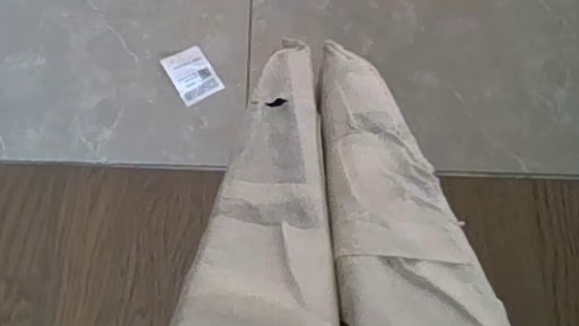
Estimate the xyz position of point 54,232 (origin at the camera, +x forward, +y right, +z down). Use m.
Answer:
(0.770, -0.251, 0.075)

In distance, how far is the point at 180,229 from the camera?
78.1 centimetres

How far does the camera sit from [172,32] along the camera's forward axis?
0.892 m

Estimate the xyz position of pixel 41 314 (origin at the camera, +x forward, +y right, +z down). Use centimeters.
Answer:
(73.2, -25.1, 15.2)

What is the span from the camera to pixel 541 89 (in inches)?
34.80

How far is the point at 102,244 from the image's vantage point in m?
0.767

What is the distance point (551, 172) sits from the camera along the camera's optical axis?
2.746ft

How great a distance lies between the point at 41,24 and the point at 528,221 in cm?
61.6

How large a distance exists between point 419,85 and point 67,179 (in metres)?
0.420

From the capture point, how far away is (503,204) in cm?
81.8

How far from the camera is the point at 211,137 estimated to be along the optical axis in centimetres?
83.1

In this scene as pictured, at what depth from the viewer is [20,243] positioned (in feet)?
2.500

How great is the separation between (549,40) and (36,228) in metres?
0.644

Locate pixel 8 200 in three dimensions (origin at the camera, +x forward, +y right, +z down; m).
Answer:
(0.781, -0.306, 0.041)

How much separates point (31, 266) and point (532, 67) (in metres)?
0.618

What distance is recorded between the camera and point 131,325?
0.733 meters
